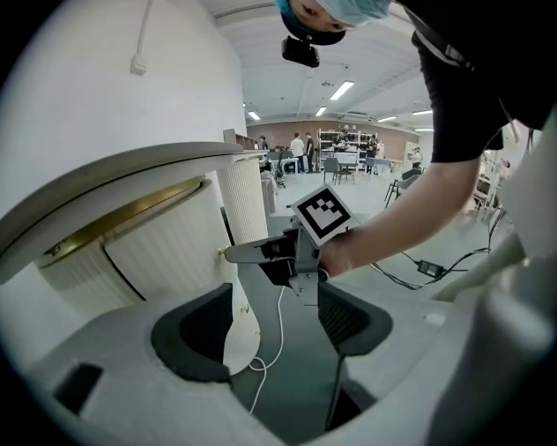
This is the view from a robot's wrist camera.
The surface at <240, 251> sits 0.19 metres from the camera.
From the lens, the surface at <241, 139> is about 1.53 metres away.
In camera coordinates, the surface at <389, 154> has a depth of 4.75 metres.
Measured from the camera, the surface at <350, 203> is 2.66 metres away.
Of the surface at <332, 121> and the surface at <267, 244>, nearest the camera position is the surface at <267, 244>.
Relative to the camera, the surface at <313, 293> sits at a depth of 0.17 metres.
